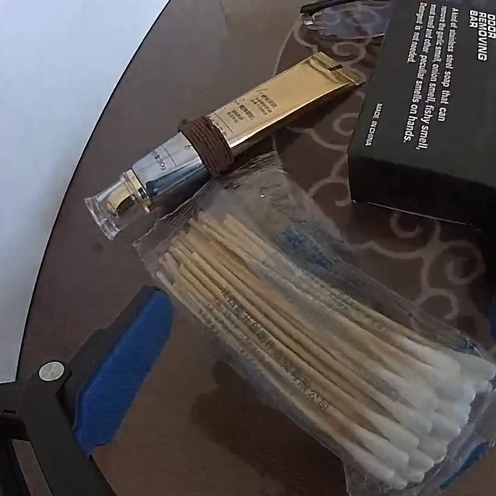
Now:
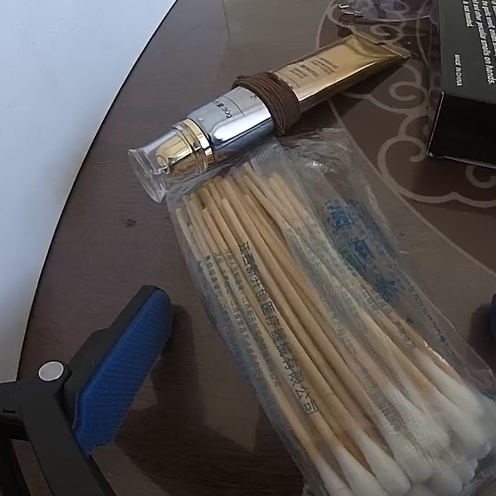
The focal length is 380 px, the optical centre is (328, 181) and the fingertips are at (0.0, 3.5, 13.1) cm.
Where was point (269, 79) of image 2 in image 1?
[203, 125]
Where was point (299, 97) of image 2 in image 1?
[231, 144]
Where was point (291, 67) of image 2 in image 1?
[230, 107]
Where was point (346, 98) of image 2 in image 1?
[289, 132]
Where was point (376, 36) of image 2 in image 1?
[336, 57]
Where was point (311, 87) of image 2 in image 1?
[245, 131]
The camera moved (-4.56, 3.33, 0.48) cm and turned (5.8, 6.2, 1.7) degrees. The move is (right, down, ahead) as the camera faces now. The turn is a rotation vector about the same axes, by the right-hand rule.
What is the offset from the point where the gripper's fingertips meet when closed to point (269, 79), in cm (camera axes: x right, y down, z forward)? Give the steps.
Same point in image 1: (203, 125)
Lens distortion: small
With the camera's turn undone = (203, 125) rotated by (-5.8, -6.2, -1.7) degrees = (156, 167)
Disparity in x = 156 - 269 = -113 px
Pixels from centre = 156 - 328 = -172 px
Depth = (focal length * move right - pixels from centre * move ahead) / disparity = (380 * (-4.56) - (-172) * 0.48) / (-113) = (-1732.8 - (-82.56)) / (-113) = -1650.24 / (-113) = 14.6 cm
Right of the camera ≈ -2.4 cm
Down from the camera ≈ -4.1 cm
From the fingertips = (right, down, depth) - fingertips = (-2.4, -4.1, 14.6) - (0.0, 3.5, 13.1) = (-2.4, -7.6, 1.5) cm
Would the fingertips close on that exact spot? no
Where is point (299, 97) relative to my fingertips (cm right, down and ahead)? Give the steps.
Same point in image 1: (231, 144)
Lens distortion: small
With the camera's turn undone = (231, 144) rotated by (-5.8, -6.2, -1.7) degrees = (186, 186)
Disparity in x = 186 - 299 = -113 px
Pixels from centre = 186 - 328 = -142 px
Depth = (focal length * move right - pixels from centre * move ahead) / disparity = (380 * (-4.56) - (-142) * 0.48) / (-113) = (-1732.8 - (-68.16)) / (-113) = -1664.64 / (-113) = 14.7 cm
Right of the camera = (x - centre x) * depth / focal length = (299 - 328) * 14.7 / 380 = -1.1 cm
Down from the camera = (y - centre y) * depth / focal length = (97 - 181) * 14.7 / 380 = -3.2 cm
From the fingertips = (right, down, depth) - fingertips = (-1.1, -3.2, 14.7) - (0.0, 3.5, 13.1) = (-1.1, -6.7, 1.6) cm
Would the fingertips close on that exact spot? no
